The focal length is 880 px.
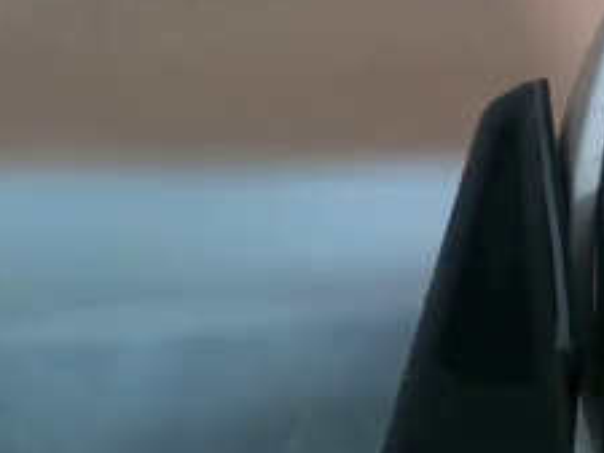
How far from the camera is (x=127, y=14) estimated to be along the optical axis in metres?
0.271

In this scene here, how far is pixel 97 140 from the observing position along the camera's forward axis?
267 mm

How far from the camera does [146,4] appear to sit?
0.892 feet

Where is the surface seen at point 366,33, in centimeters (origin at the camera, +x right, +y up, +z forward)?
(2.1, 6.1, 27.6)

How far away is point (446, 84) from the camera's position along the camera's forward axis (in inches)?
10.77

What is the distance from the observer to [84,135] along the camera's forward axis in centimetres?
26.7

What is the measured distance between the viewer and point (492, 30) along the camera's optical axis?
0.277 metres

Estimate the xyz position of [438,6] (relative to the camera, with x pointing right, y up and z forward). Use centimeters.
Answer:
(4.4, 7.1, 27.8)

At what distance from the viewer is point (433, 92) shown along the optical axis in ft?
0.895

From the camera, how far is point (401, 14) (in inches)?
10.92

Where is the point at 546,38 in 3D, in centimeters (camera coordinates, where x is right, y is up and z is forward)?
(8.0, 6.2, 27.7)

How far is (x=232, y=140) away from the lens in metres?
0.270
